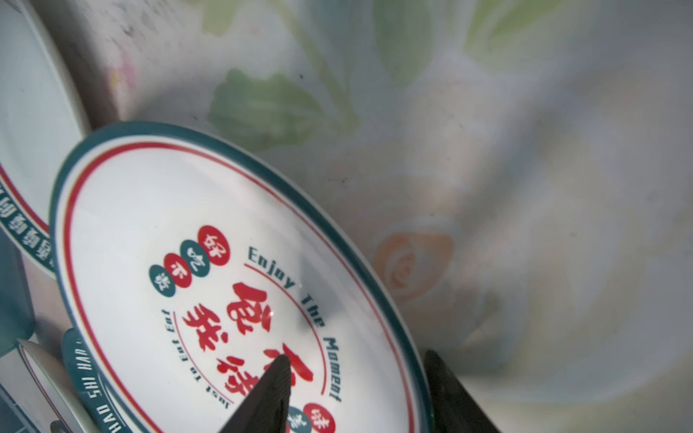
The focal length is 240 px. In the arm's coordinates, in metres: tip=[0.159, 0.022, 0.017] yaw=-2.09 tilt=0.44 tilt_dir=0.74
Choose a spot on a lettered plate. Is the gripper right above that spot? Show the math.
Lettered plate: pixel (213, 275)
Where the gripper would land: (350, 362)
Error right in the picture ≈ -0.070 m
Error up in the picture ≈ 0.020 m
Picture right, in the arm's axes = (cos(yaw), sin(yaw)) = (cos(-2.09), sin(-2.09)) = (-0.496, -0.868)
Picture up, in the arm's axes = (-sin(yaw), cos(yaw)) = (0.868, -0.496)
Move = error right * picture right + error up * picture up = -0.070 * (-0.496, -0.868) + 0.020 * (0.868, -0.496) = (0.052, 0.051) m
Goal = tip + move = (0.159, 0.022) + (0.052, 0.051) = (0.211, 0.073) m
Length of the move = sqrt(0.052^2 + 0.051^2) = 0.073 m
Lined up (within 0.02 m)? 0.073 >= 0.02, so no
